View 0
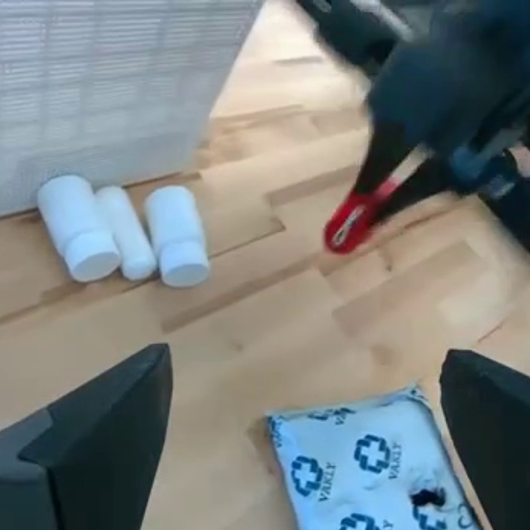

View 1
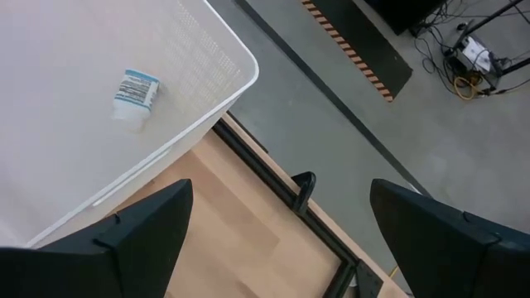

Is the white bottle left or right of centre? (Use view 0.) Left.
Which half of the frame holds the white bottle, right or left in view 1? Left.
